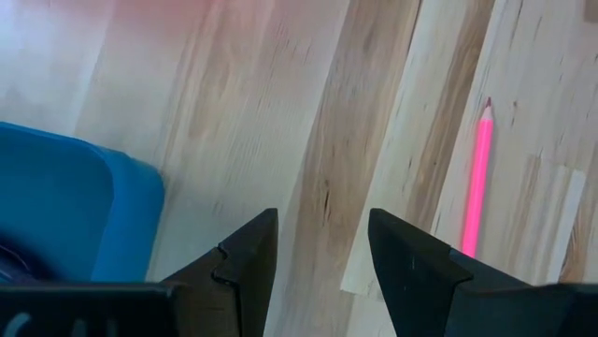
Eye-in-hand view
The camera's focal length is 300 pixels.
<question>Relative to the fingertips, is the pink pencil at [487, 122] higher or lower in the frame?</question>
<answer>The pink pencil at [487, 122] is higher in the frame.</answer>
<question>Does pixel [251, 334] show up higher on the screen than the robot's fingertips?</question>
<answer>No.</answer>
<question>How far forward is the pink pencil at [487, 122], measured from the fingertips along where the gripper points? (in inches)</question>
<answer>Close to 3.6in.</answer>
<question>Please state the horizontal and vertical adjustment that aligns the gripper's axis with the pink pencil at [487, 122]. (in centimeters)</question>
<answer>Move 10.6cm right and 2.0cm up.</answer>
